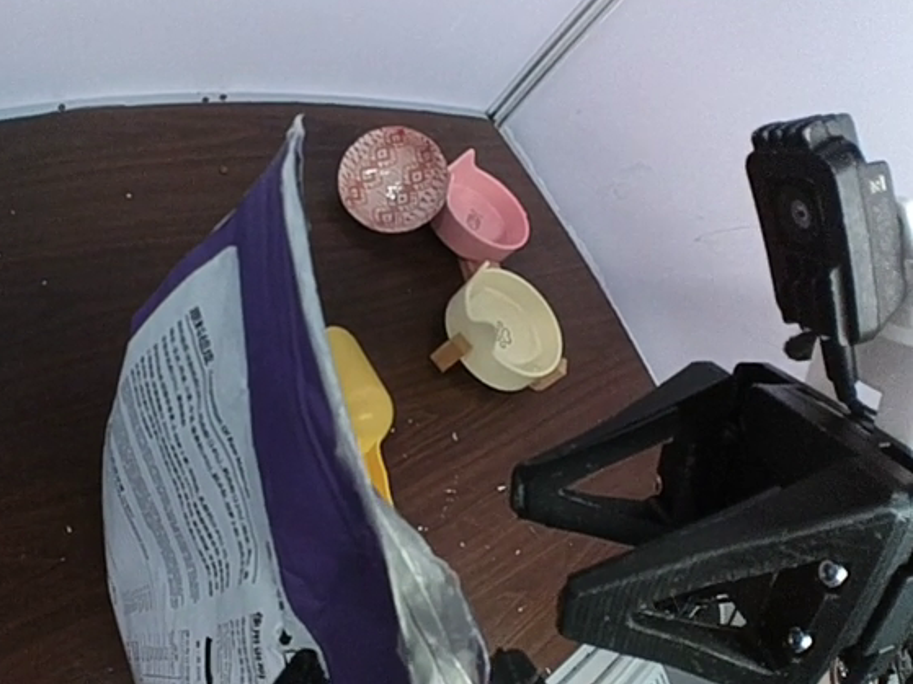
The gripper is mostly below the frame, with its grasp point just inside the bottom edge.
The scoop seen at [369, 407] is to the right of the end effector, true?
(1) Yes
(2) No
2
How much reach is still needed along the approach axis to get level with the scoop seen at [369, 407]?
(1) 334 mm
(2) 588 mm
1
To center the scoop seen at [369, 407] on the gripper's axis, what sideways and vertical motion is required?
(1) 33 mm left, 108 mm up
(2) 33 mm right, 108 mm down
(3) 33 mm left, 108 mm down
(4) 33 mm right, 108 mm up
3
